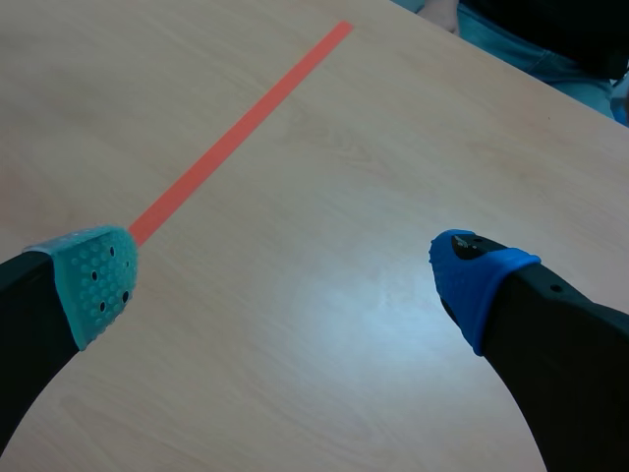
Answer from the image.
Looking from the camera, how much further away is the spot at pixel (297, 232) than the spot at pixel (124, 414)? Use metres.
About 0.09 m.
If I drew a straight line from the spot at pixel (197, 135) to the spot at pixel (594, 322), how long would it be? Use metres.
Straight line: 0.38 m.
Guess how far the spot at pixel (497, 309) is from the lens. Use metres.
About 0.09 m from the camera.
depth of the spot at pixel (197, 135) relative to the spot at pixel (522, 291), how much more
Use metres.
Depth difference is 0.31 m.
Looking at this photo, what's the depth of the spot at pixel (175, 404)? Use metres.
I'd say 0.28 m.
